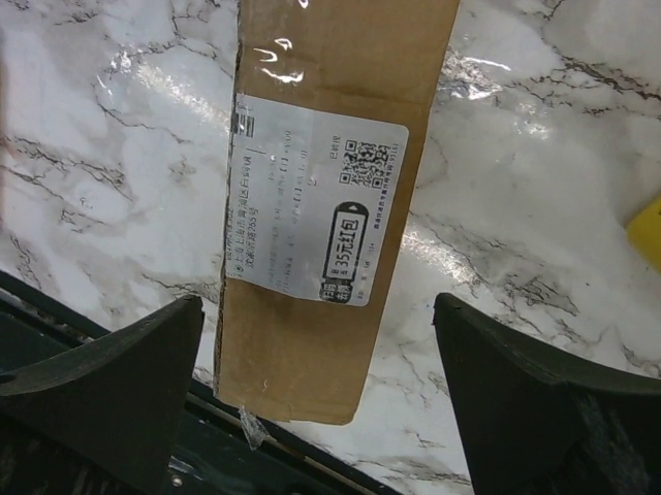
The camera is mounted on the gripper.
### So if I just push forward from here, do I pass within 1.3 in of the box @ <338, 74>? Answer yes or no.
No

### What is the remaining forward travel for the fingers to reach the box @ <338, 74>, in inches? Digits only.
2.0

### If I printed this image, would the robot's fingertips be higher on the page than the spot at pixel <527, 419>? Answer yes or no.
Yes

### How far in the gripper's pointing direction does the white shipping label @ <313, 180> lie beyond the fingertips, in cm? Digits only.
3.4

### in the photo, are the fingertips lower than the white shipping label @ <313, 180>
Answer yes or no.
Yes

